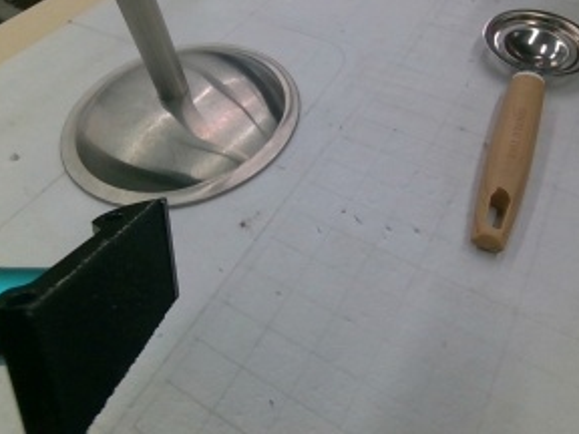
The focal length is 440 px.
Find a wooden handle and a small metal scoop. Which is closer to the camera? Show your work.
Wooden handle: pixel (509, 149), depth ~ 23.8 cm
Small metal scoop: pixel (539, 43), depth ~ 31.1 cm
Comparison: 23.8 < 31.1
Answer: wooden handle
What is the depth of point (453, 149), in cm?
26.1
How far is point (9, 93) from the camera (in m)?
0.301
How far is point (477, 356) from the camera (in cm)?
18.3
